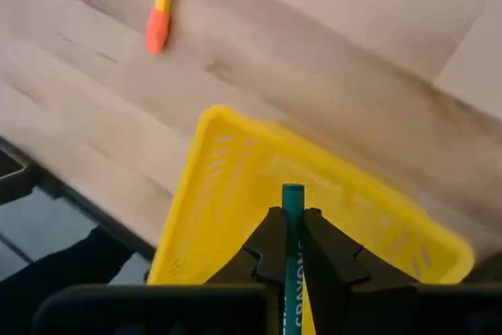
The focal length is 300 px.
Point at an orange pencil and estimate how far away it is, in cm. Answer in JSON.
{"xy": [159, 22], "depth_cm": 17.2}
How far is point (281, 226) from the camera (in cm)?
8.9
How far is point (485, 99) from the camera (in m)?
0.131
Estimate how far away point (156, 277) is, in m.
0.164
